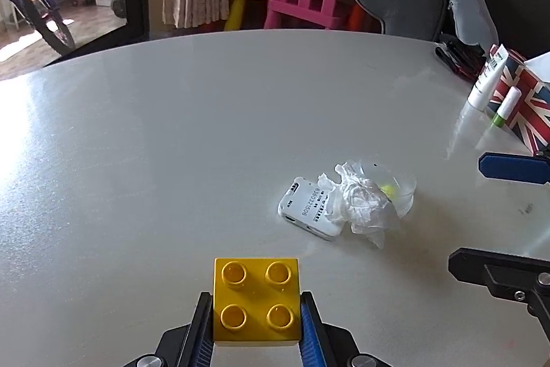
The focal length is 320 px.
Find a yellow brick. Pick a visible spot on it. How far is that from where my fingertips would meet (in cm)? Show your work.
Where the fingertips would meet: at (255, 309), depth ~ 13.1 cm
Yellow brick: at (256, 291), depth ~ 11.2 cm
Ahead = object depth - fingertip depth = 11.2 - 13.1 = -1.9 cm
Right of the fingertips ~ 0.0 cm
Down from the fingertips ~ -1.1 cm
Total distance = sqrt(ahead**2 + right**2 + down**2) = sqrt((-1.9)**2 + 0.0**2 + (-1.1)**2) = 2.2 cm
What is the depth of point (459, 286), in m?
0.205
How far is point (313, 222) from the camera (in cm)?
21.7
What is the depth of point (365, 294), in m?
0.198
